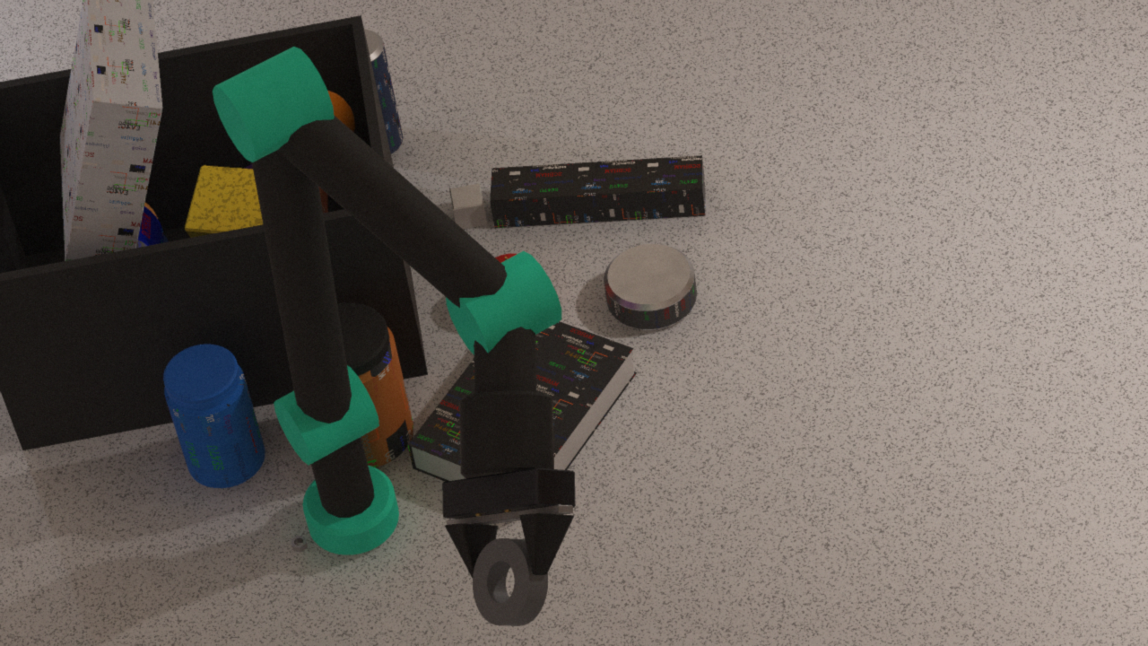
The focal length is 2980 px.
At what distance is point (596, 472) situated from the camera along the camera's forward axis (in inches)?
104.55

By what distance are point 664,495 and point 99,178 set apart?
566 mm

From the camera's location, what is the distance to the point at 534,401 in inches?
88.89

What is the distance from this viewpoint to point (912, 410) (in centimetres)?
266.5

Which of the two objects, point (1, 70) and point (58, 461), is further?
point (1, 70)

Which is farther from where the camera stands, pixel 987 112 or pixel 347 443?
pixel 987 112

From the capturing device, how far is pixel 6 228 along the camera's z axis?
2833 mm

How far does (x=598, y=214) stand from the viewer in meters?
2.858

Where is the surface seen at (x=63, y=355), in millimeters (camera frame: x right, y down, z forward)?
(-457, 29, 2665)

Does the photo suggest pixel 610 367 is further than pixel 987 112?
No

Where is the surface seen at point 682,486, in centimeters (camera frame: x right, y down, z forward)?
(9.6, 14.5, 263.4)

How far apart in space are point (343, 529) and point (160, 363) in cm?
24.4

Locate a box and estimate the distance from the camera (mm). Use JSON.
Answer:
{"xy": [109, 126], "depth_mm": 2549}

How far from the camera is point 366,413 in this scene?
2523 mm

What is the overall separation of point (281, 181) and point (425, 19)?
34.62 inches

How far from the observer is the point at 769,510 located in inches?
102.58

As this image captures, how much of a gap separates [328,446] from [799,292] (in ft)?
1.667

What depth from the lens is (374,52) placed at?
2866mm
